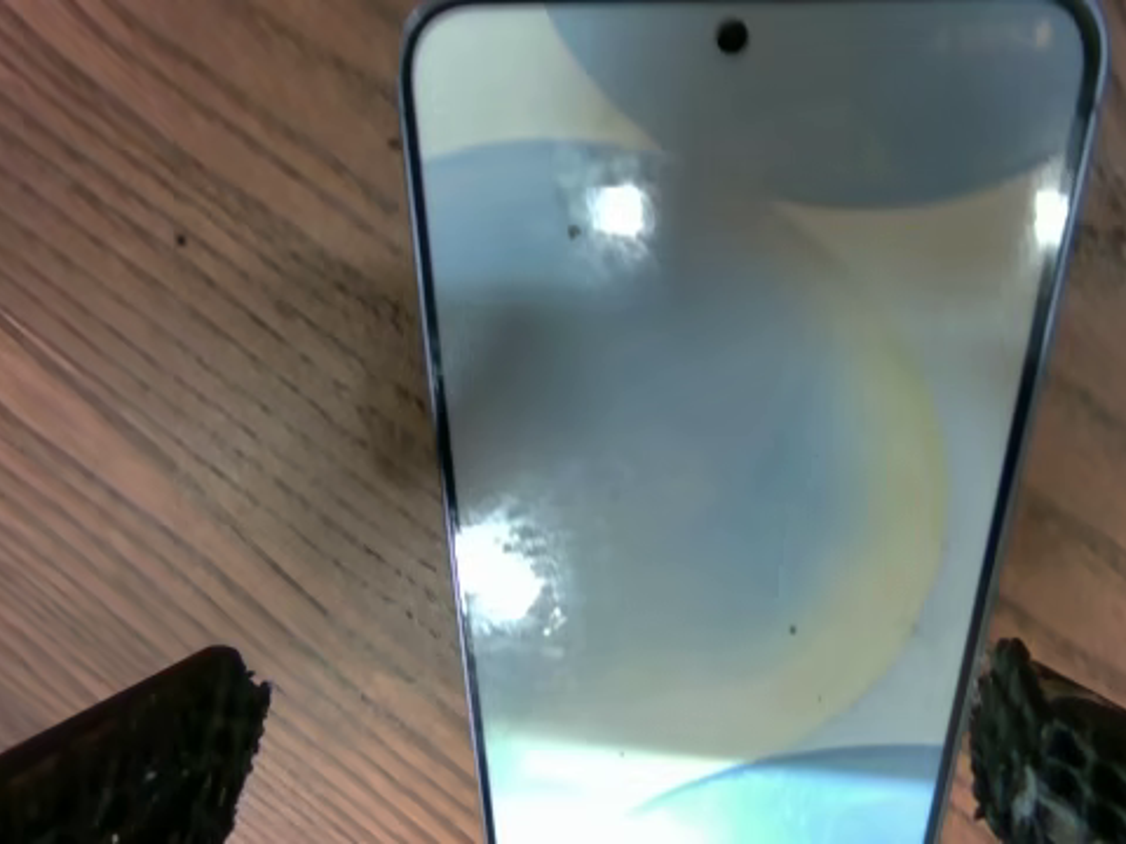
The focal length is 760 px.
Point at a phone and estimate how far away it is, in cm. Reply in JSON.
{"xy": [747, 188], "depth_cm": 8.9}
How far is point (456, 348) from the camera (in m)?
0.101
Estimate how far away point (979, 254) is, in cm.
8.8
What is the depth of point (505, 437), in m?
0.106
